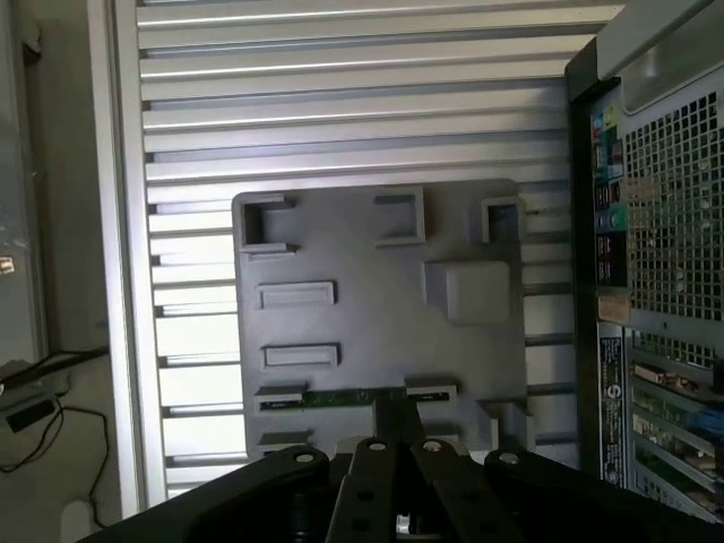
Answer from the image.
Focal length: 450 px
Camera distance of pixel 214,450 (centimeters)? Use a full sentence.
The camera sees pixel 214,450 at a depth of 34.8 centimeters.
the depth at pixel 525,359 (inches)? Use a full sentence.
The distance between the lens and pixel 525,359 is 13.4 inches.
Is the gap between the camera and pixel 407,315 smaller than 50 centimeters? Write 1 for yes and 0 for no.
1
